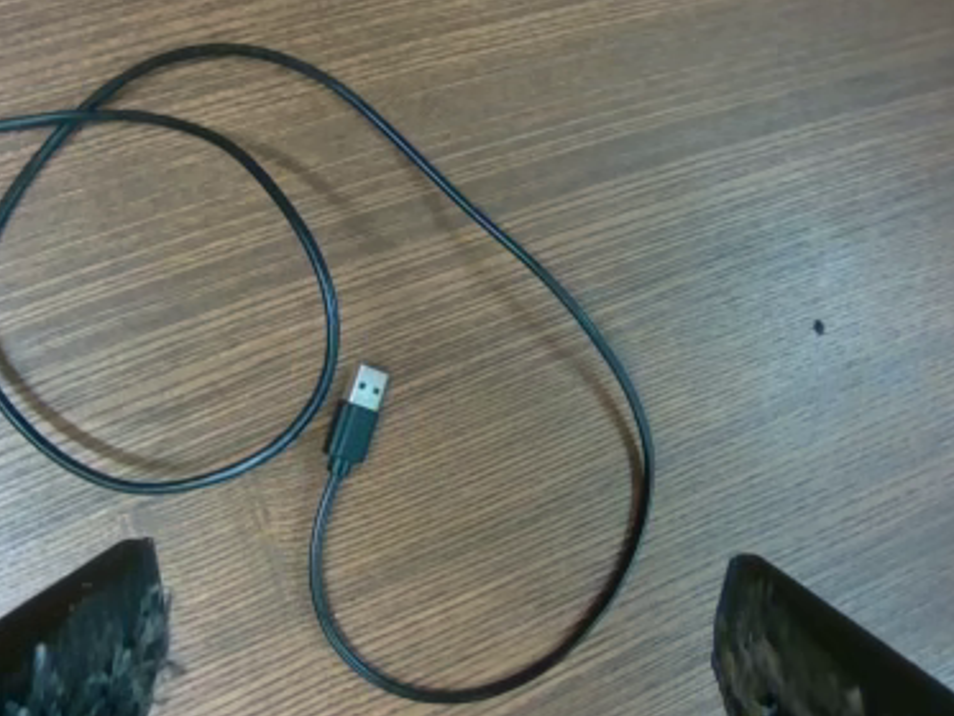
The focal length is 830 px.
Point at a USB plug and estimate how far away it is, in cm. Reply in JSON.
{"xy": [361, 407], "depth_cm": 25.5}
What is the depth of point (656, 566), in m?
0.282
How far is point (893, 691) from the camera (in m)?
0.063
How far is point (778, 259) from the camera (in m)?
0.309
